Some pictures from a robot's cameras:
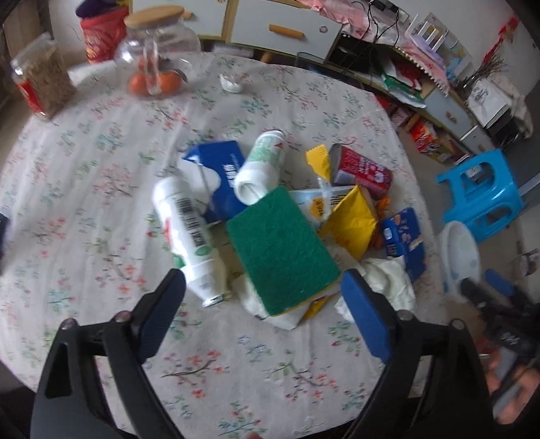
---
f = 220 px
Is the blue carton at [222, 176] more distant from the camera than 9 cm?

Yep.

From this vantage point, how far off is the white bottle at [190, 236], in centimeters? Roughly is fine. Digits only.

16

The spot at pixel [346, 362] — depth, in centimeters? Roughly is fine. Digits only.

19

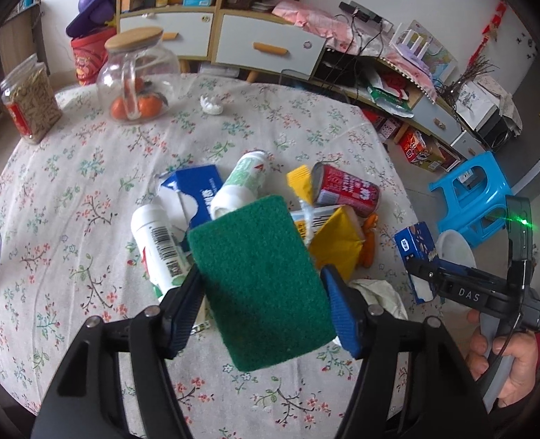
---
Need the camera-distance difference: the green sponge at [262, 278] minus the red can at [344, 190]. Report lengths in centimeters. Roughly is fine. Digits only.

-13

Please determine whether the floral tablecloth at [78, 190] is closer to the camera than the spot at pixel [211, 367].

Nope.

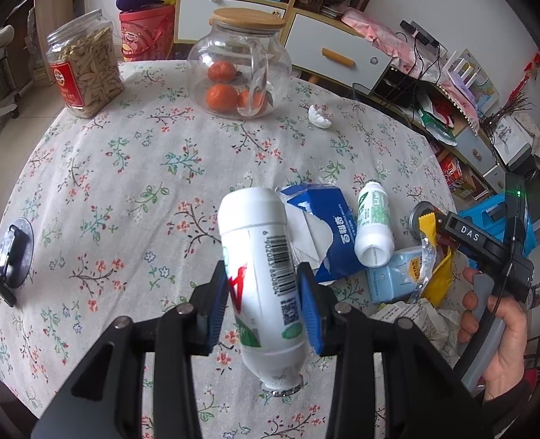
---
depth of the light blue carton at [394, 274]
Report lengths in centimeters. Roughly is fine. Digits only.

18

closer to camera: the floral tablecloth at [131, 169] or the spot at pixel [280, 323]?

spot at pixel [280, 323]

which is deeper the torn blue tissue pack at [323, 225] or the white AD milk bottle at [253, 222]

torn blue tissue pack

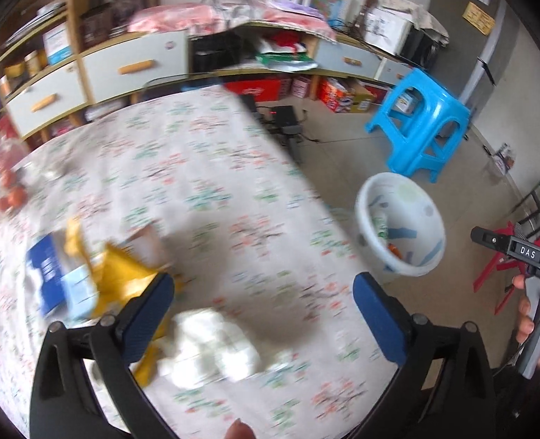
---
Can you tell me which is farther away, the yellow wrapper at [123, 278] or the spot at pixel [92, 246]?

spot at pixel [92, 246]

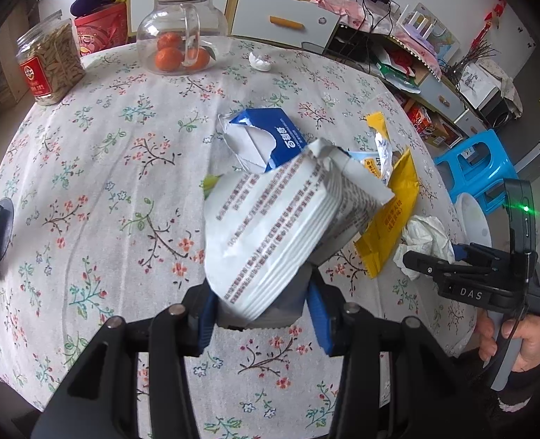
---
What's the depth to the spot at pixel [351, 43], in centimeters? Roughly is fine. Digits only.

61

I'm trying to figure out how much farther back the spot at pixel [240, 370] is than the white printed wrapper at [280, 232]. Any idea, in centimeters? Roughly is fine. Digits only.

5

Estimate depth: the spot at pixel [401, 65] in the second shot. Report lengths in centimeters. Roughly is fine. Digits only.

63

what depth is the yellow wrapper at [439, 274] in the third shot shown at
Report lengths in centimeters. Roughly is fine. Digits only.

18

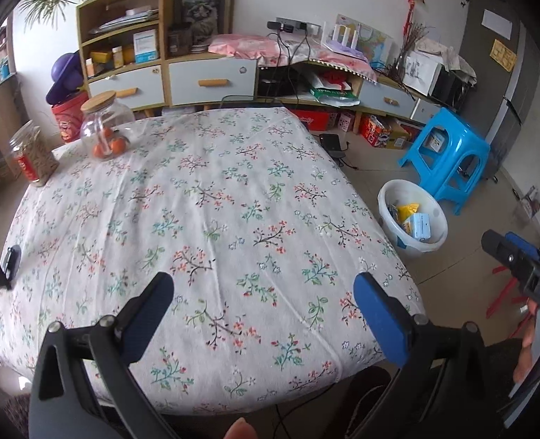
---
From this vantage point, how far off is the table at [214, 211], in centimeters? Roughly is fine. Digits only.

31

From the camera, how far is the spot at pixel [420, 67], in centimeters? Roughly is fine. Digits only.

87

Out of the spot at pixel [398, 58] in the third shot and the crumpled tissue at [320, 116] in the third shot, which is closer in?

crumpled tissue at [320, 116] in the third shot

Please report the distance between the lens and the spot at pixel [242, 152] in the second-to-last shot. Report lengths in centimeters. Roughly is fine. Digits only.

20

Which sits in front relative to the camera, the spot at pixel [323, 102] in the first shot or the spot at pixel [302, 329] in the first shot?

spot at pixel [302, 329] in the first shot

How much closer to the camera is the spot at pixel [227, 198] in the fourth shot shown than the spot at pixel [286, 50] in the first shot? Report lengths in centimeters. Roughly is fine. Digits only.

36

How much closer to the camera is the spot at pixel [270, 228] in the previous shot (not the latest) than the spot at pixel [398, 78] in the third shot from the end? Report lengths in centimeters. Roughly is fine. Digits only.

92

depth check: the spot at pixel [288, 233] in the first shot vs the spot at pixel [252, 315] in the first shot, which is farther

spot at pixel [252, 315] in the first shot

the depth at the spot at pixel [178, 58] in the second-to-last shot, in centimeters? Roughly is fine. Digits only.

20

